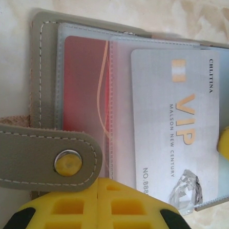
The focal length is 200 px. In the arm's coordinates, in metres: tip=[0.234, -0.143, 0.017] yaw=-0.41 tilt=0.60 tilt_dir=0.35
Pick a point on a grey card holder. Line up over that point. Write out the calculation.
Grey card holder: pixel (45, 66)
Where the gripper would land: (91, 182)
Offset right in the image ≈ -0.023 m
Offset up in the image ≈ 0.055 m
Image right, in the arm's axes = (cos(yaw), sin(yaw)) = (cos(-0.41), sin(-0.41)) = (0.917, -0.399)
Image up, in the arm's axes = (-sin(yaw), cos(yaw)) = (0.399, 0.917)
Move = offset right × image right + offset up × image up = -0.023 × (0.917, -0.399) + 0.055 × (0.399, 0.917) = (0.001, 0.060) m
New position = tip + move = (0.234, -0.143) + (0.001, 0.060) = (0.235, -0.083) m
Distance to move = √(0.001² + 0.060²) = 0.060 m
Lined up before the move (within 0.02 m)? 0.060 ≥ 0.02, so no
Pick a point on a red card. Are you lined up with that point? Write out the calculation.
Red card: pixel (84, 81)
Where the gripper would land: (91, 182)
Offset right in the image ≈ -0.007 m
Offset up in the image ≈ 0.049 m
Image right, in the arm's axes = (cos(yaw), sin(yaw)) = (cos(-0.41), sin(-0.41)) = (0.917, -0.399)
Image up, in the arm's axes = (-sin(yaw), cos(yaw)) = (0.399, 0.917)
Move = offset right × image right + offset up × image up = -0.007 × (0.917, -0.399) + 0.049 × (0.399, 0.917) = (0.013, 0.048) m
New position = tip + move = (0.234, -0.143) + (0.013, 0.048) = (0.247, -0.095) m
Distance to move = √(0.013² + 0.048²) = 0.050 m
Lined up (within 0.02 m)? 0.050 ≥ 0.02, so no
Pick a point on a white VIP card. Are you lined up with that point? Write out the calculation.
White VIP card: pixel (171, 132)
Where the gripper would land: (91, 182)
Offset right in the image ≈ 0.040 m
Offset up in the image ≈ 0.024 m
Image right, in the arm's axes = (cos(yaw), sin(yaw)) = (cos(-0.41), sin(-0.41)) = (0.917, -0.399)
Image up, in the arm's axes = (-sin(yaw), cos(yaw)) = (0.399, 0.917)
Move = offset right × image right + offset up × image up = 0.040 × (0.917, -0.399) + 0.024 × (0.399, 0.917) = (0.046, 0.006) m
New position = tip + move = (0.234, -0.143) + (0.046, 0.006) = (0.280, -0.137) m
Distance to move = √(0.046² + 0.006²) = 0.046 m
Lined up (within 0.02 m)? 0.046 ≥ 0.02, so no
